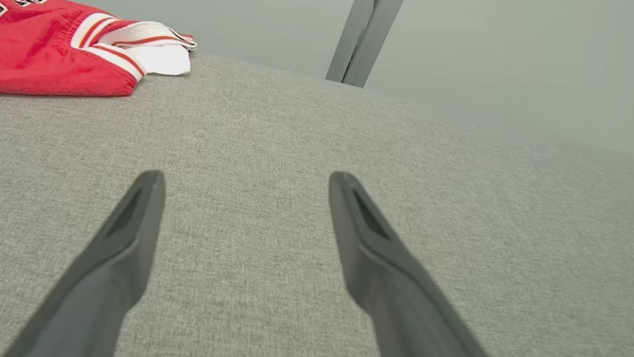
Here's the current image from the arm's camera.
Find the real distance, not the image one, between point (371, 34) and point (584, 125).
48.3 cm
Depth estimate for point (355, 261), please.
8.6 cm
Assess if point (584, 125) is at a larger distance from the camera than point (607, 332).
yes
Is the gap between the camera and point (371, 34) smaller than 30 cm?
no
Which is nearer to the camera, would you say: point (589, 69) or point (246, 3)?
point (246, 3)
